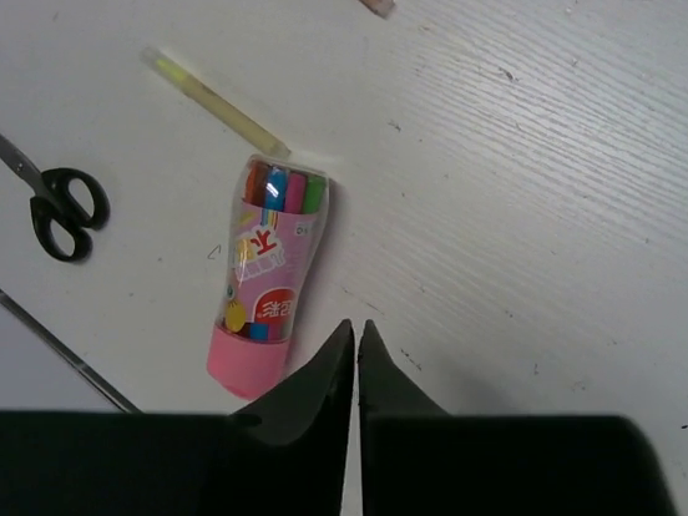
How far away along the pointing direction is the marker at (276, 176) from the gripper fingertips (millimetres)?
around 108 millimetres
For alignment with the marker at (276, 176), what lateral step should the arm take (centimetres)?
4.4 centimetres to the left
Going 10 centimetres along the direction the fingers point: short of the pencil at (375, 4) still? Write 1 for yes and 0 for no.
1
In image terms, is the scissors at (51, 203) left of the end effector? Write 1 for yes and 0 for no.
1
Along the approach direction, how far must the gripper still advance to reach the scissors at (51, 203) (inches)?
around 6.8 inches
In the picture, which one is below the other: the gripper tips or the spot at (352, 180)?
the gripper tips
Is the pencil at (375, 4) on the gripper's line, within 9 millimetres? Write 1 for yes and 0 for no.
0
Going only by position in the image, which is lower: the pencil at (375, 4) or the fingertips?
the fingertips
